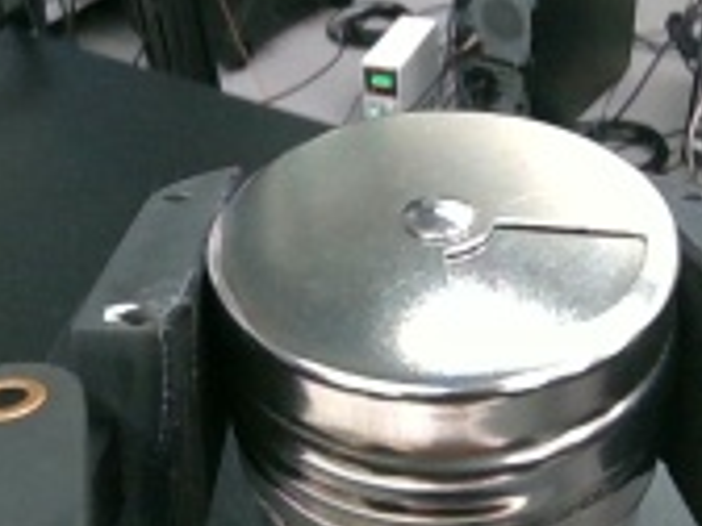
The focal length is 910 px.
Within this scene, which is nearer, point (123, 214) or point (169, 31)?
point (123, 214)

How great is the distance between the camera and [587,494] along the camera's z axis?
0.249 ft

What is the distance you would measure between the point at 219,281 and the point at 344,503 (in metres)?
0.021

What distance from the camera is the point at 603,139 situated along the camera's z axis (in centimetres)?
166.5

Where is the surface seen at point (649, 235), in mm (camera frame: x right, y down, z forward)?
(27, -3, 81)

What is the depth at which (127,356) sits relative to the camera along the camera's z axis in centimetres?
7.3

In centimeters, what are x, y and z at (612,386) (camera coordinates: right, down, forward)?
(2.0, 1.0, 7.2)

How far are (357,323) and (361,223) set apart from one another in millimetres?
14

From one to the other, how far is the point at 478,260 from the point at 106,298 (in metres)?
0.032

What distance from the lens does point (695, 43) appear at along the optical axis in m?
1.468

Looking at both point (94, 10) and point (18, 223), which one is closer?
point (18, 223)

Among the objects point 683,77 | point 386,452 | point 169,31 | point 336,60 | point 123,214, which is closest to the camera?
point 386,452

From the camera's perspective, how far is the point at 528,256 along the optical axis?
0.080 meters

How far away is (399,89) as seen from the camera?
159.0 cm

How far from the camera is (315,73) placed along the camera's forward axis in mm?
1948

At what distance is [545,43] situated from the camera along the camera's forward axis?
1.511 meters

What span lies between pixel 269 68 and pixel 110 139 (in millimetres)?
1756

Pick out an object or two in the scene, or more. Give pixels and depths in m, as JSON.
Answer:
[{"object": "steel shaker", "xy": [440, 319], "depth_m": 0.074}]
